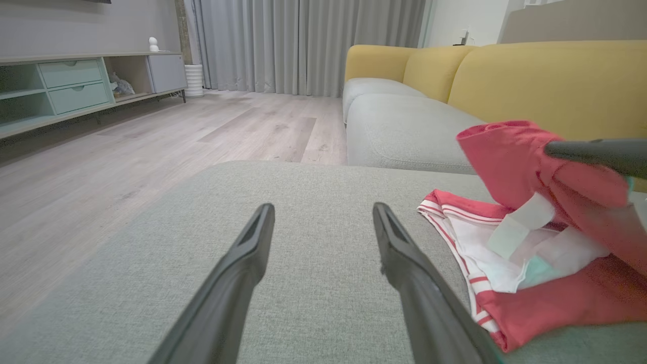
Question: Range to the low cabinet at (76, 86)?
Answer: Approximately 1467 millimetres

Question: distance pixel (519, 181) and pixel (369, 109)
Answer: Approximately 955 millimetres

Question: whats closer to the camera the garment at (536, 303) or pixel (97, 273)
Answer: The garment at (536, 303)

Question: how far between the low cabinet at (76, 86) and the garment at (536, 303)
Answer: Approximately 2272 millimetres

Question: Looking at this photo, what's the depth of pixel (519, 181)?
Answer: Approximately 205 millimetres

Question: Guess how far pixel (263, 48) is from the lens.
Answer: Approximately 3333 millimetres

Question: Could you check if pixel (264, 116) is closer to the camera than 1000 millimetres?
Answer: No

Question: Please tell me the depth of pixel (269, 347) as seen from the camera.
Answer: Approximately 177 millimetres

